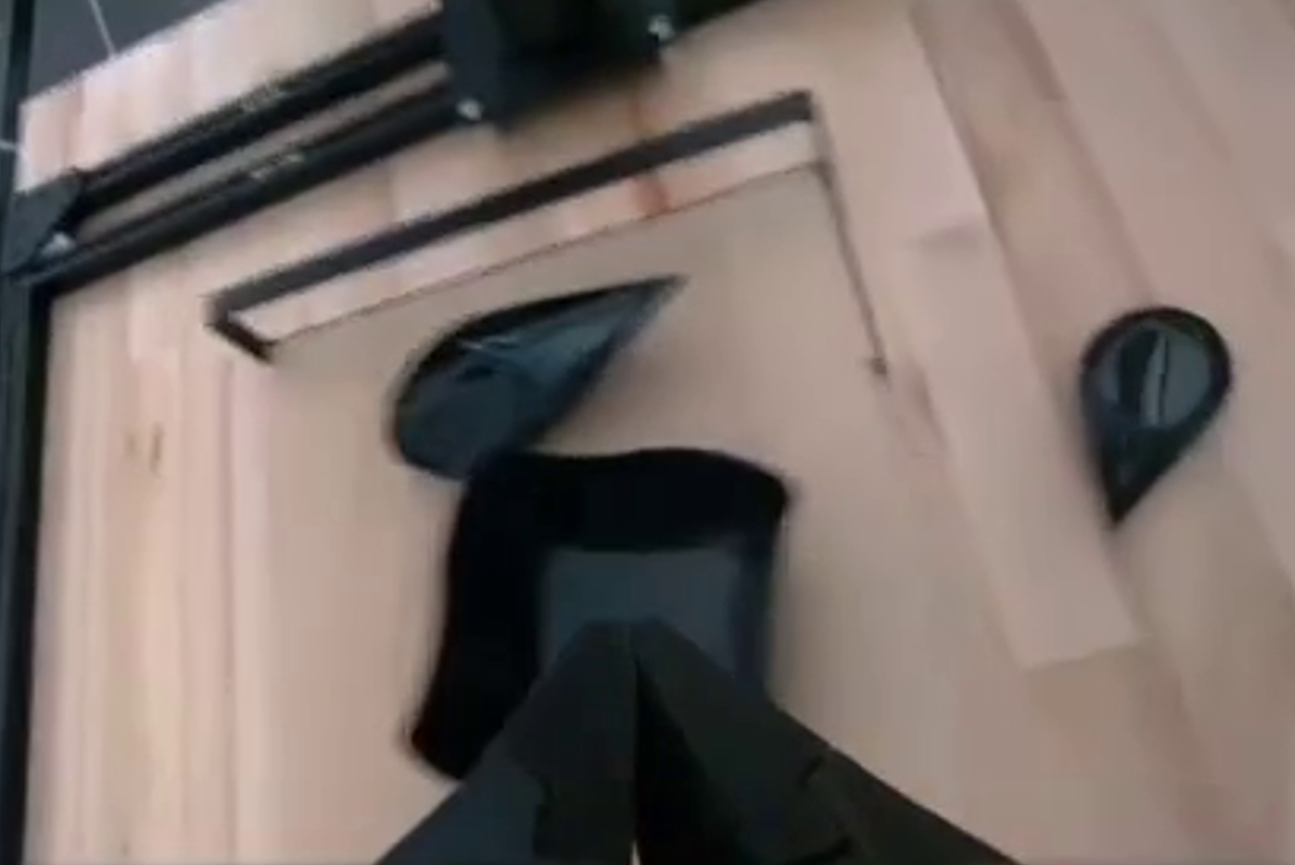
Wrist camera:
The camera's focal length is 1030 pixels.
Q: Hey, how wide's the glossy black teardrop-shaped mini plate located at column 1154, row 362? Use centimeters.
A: 6.1 cm.
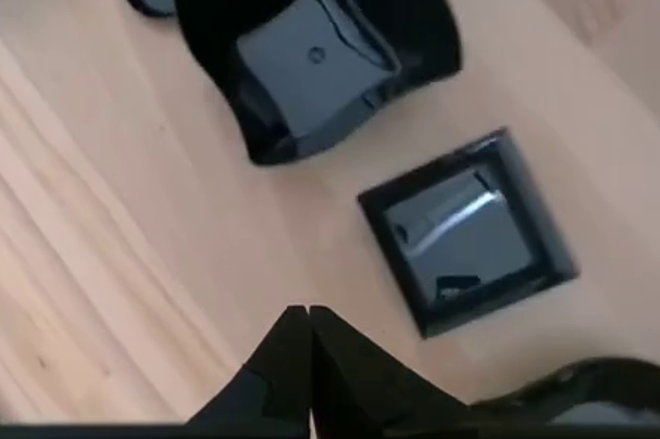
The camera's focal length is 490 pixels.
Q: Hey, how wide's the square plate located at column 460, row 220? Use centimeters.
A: 6.0 cm.
